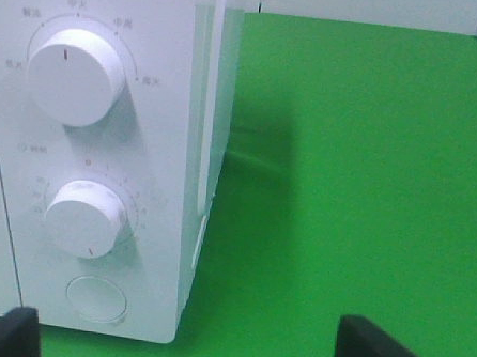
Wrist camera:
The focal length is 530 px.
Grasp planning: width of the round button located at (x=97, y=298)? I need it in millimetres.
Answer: 33 mm
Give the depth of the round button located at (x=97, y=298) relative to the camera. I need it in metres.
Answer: 0.300 m
